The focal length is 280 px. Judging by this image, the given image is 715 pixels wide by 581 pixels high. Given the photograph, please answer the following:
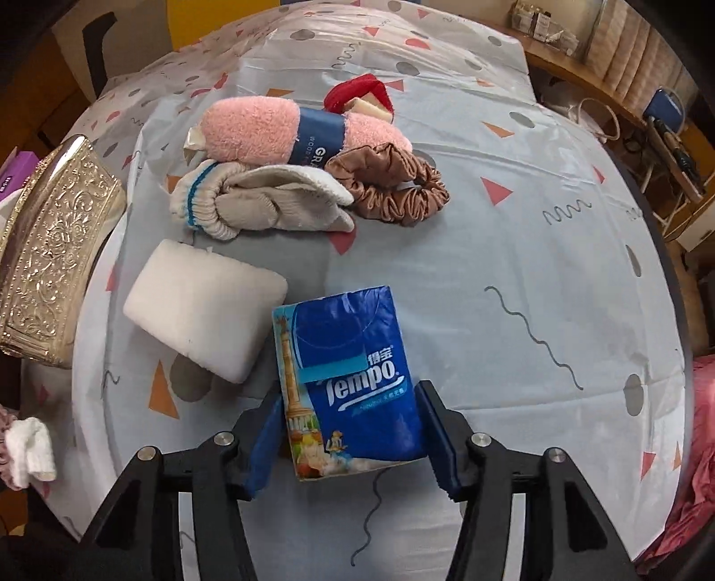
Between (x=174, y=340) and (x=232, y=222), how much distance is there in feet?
0.237

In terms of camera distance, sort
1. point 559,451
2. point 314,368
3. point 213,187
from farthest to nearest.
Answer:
point 213,187 → point 314,368 → point 559,451

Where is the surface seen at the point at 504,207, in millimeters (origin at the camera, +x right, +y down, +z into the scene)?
(108, -74, 161)

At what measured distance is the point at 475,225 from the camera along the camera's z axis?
0.513ft

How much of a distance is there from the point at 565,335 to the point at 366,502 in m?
0.146

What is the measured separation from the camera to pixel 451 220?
0.518 ft

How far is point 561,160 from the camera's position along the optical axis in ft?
0.590

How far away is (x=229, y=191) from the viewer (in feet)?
0.423

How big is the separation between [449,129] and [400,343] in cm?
20.3

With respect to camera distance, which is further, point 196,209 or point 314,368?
point 196,209

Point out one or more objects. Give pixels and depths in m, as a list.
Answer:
- beige sock (264,199): 0.124 m
- red cloth (358,90): 0.154 m
- pink rolled towel (286,130): 0.118 m
- patterned tablecloth (514,250): 0.150 m
- blue Tempo tissue pack (346,371): 0.101 m
- white sponge (203,309): 0.126 m

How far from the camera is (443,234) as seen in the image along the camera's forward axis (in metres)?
0.155

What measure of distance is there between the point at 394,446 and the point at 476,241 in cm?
12.7

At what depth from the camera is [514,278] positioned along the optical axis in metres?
0.144

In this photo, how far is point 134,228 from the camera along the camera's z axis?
0.559 ft

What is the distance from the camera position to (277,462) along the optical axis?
11.5 centimetres

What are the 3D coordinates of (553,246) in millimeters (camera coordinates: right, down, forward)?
(142, -46, 150)

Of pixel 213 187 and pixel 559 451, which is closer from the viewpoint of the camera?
pixel 559 451
